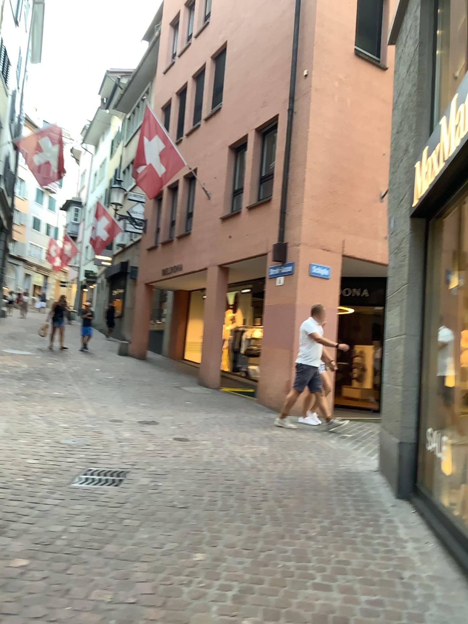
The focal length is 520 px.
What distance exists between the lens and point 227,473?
178 inches

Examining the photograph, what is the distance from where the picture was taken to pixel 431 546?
319 cm

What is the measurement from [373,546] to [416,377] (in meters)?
1.67

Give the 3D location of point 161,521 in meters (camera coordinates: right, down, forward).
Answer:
(-0.46, 1.39, 3.34)

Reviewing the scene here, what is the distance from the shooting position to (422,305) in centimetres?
443

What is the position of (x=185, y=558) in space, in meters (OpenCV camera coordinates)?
(-0.26, 1.39, 2.85)

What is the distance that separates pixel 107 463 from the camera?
4.55 m

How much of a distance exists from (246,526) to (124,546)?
2.67 ft

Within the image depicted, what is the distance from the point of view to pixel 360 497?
413cm

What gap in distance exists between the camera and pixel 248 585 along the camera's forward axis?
2.60 m

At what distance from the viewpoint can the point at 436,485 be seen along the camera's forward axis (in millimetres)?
3975

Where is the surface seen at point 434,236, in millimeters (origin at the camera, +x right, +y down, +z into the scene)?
(1736, -595, 4496)

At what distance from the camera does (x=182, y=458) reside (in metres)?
4.87

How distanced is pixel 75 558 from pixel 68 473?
5.01ft

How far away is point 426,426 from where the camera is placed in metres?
4.32
